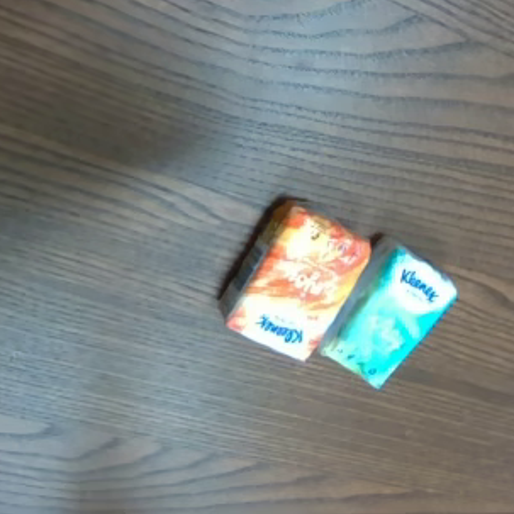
* **gripper opening for the green packet located at column 402, row 297 (centimetres):** 4.7
* **gripper opening for the orange packet located at column 304, row 262 (centimetres):** 5.8
